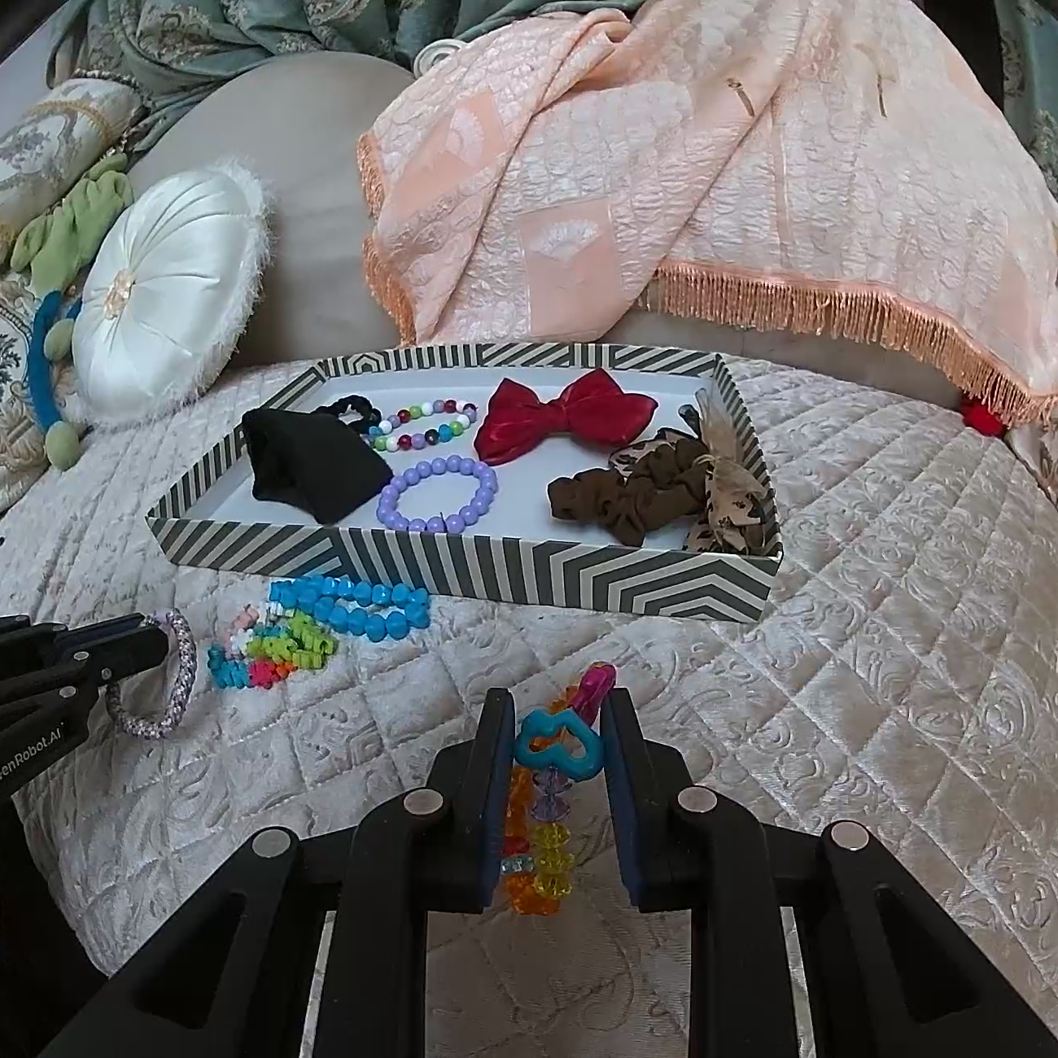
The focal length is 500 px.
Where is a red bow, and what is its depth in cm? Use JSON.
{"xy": [590, 409], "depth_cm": 28.6}
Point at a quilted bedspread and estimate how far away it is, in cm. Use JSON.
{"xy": [933, 681], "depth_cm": 16.2}
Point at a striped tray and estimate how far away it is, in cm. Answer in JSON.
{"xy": [721, 585], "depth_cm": 18.2}
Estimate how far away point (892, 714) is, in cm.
15.5
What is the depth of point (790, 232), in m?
0.326
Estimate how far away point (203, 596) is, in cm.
22.5
